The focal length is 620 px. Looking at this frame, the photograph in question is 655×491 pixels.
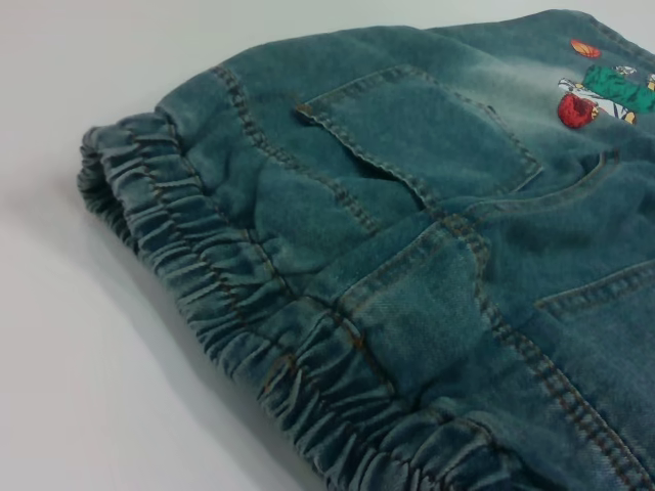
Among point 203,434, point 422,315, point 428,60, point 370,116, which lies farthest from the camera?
point 428,60

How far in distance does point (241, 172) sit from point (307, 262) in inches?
2.30

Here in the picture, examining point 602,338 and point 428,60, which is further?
point 428,60

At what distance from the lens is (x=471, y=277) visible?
0.267 meters

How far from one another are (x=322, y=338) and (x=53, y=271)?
108 mm

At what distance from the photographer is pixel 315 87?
0.348 meters

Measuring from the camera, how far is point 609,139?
40.8 centimetres

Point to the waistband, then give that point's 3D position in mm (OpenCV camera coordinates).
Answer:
(256, 338), at (-23, 32, 226)

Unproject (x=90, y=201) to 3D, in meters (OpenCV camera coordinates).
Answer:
(-0.097, -0.020, 0.266)

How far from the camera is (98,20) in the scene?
0.386m

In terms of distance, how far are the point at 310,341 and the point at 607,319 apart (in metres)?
0.147

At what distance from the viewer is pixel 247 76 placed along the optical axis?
1.067ft

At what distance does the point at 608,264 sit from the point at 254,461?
20.7 centimetres

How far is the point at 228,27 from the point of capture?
421mm

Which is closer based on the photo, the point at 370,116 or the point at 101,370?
the point at 101,370

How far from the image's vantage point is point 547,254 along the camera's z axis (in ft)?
0.994

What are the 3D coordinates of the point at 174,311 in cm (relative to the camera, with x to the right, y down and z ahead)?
(-5.7, 2.4, 24.4)

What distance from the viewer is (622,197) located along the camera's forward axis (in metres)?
0.343
